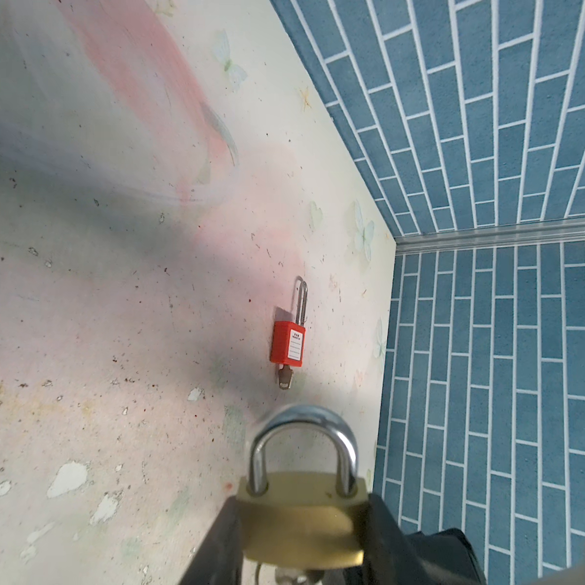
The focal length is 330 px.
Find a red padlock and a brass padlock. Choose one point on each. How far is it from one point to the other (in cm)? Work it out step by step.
Red padlock: at (288, 342), depth ≈ 37.0 cm
Brass padlock: at (301, 510), depth ≈ 8.3 cm
Offset in the image plane ≈ 2.5 cm
Depth offset = 37.0 − 8.3 = 28.7 cm
Distance = √(offset in the image plane² + depth offset²) = √(2.5² + 28.7²) = 28.8 cm
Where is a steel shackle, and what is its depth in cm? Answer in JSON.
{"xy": [301, 415], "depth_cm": 8.0}
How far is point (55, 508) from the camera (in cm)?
19.5
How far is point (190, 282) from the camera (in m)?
0.28
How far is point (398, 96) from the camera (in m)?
0.48
